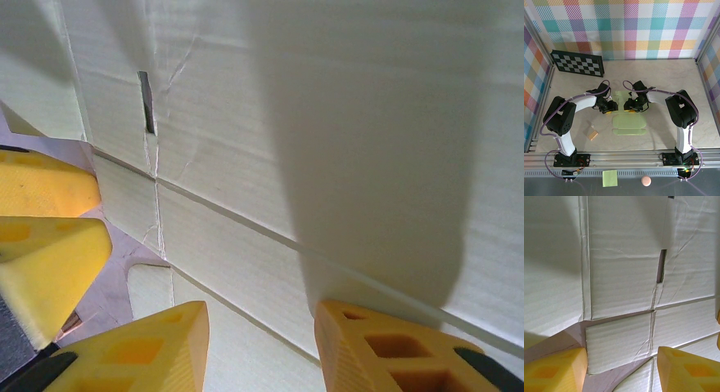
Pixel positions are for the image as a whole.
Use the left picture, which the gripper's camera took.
What translation, sideways and vertical only, points the jaws at the card at pixel (369, 124)?
[A] 2 cm left; 6 cm down
[B] 2 cm right; 6 cm up
[C] 2 cm right; 6 cm down
[D] 2 cm left; 6 cm up
Answer: [B] 2 cm right; 6 cm up
